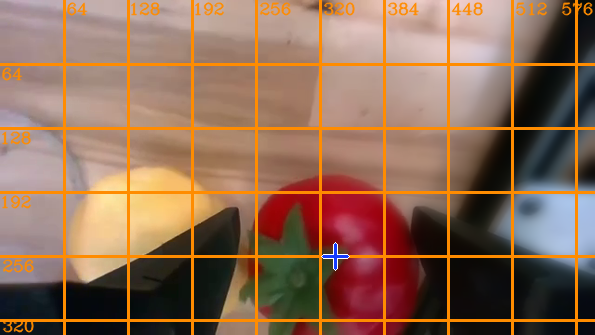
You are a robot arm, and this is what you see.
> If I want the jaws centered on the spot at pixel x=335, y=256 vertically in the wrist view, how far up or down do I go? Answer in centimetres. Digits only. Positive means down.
+0.2
